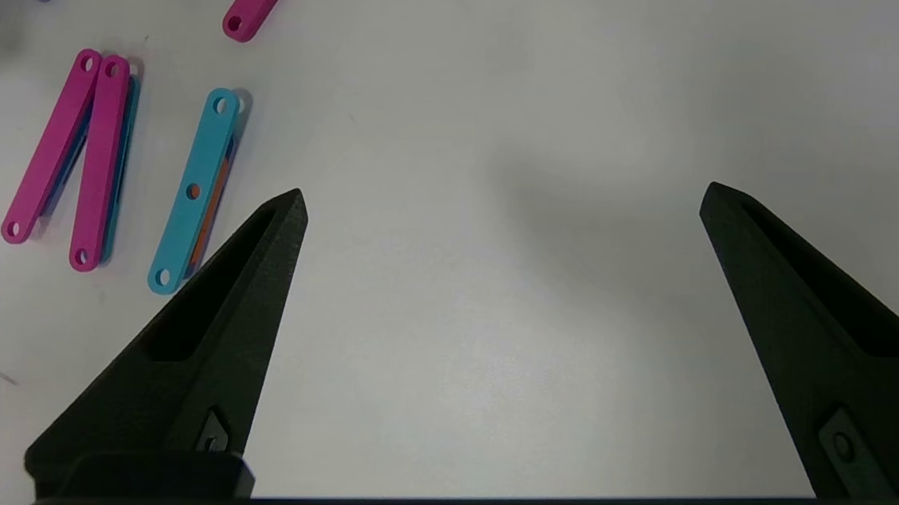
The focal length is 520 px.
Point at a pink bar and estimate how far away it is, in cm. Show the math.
Location: (58, 137)
Edges: (11, 242), (96, 52)
Size in the image = √((96 − 11)² + (242 − 52)²) = 208 px
Physical size ≈ 12.8 cm
Depth = focal length × physical size / size in the image = 520 × 12.8 / 208 = 32.0 cm
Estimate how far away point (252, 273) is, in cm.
9.4
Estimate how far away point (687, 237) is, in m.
0.229
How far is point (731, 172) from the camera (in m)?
0.227
